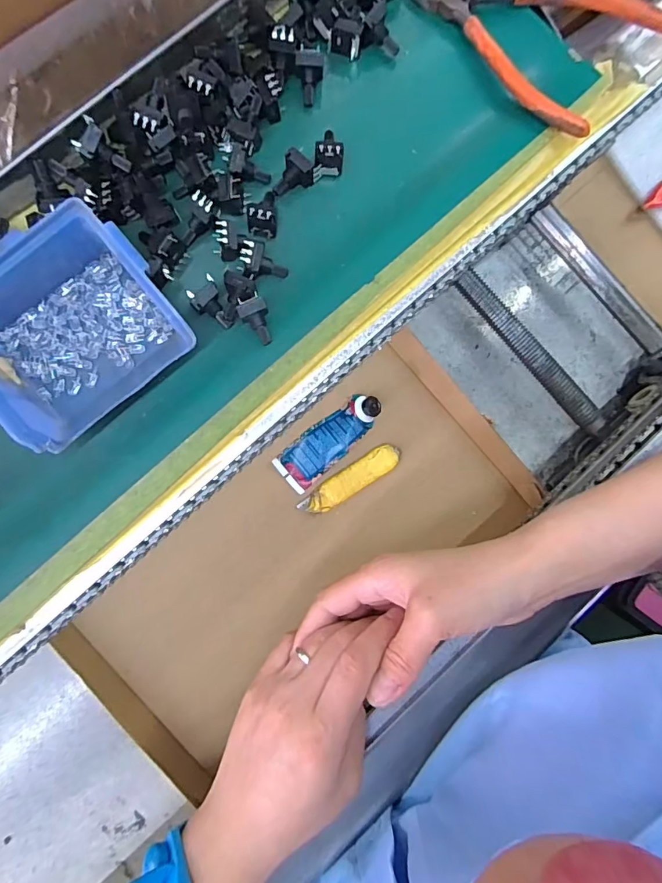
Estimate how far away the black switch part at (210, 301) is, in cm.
27.8
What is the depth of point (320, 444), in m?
0.377
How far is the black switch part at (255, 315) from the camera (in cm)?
27.8
